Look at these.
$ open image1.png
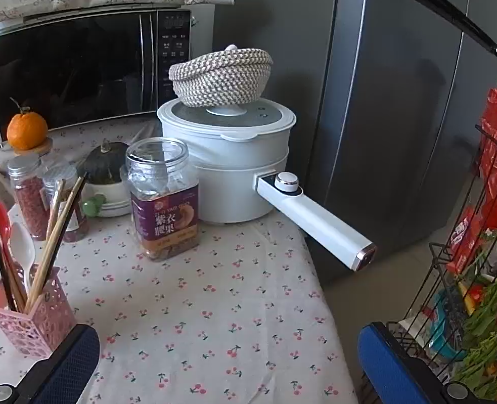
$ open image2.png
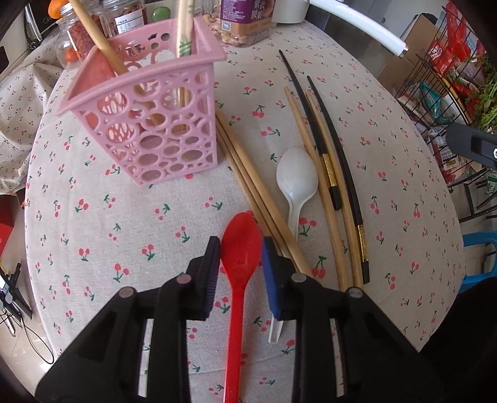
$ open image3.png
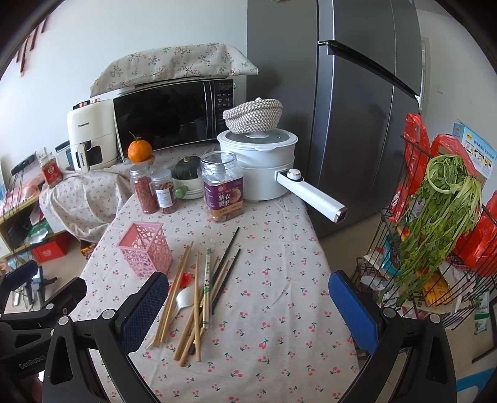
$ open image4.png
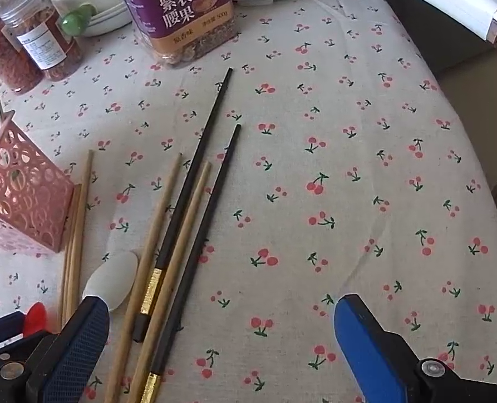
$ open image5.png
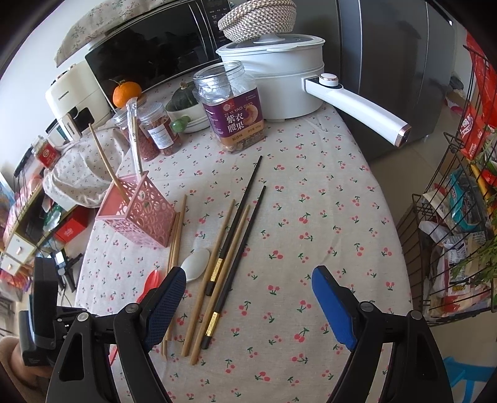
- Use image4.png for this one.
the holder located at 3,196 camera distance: 0.188 m
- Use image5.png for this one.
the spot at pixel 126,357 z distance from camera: 0.043 m
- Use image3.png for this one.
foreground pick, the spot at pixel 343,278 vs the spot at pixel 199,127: the spot at pixel 343,278
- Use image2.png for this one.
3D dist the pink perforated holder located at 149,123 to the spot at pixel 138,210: 0.077 m
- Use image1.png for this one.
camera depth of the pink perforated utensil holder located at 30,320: 0.225 m
